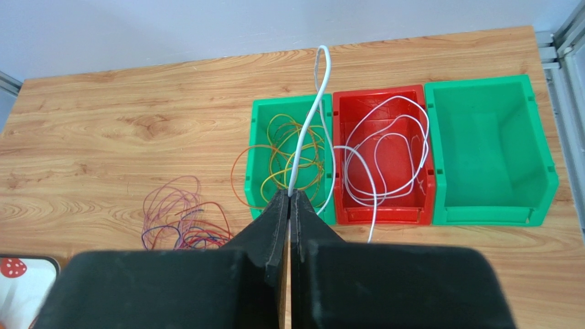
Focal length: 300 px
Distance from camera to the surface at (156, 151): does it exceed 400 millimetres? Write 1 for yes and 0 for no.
1
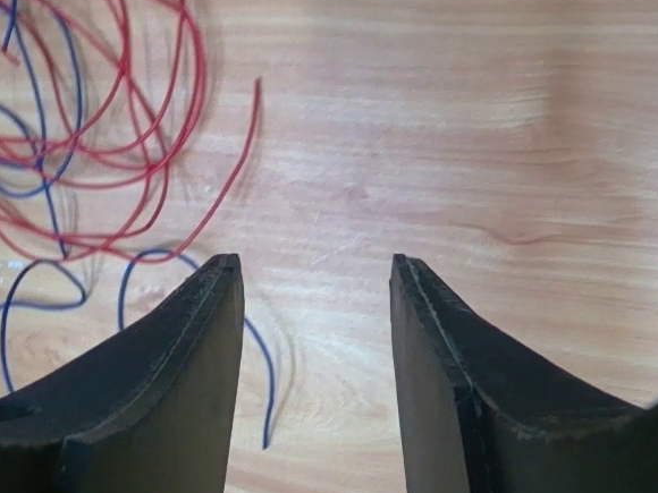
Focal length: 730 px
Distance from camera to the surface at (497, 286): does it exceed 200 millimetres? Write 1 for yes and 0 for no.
1
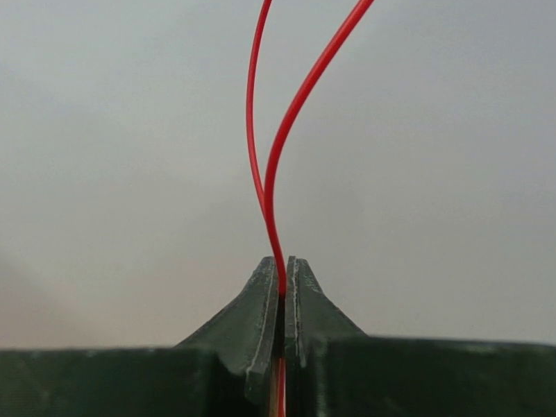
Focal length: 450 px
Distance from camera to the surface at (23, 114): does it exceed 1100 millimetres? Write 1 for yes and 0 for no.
0
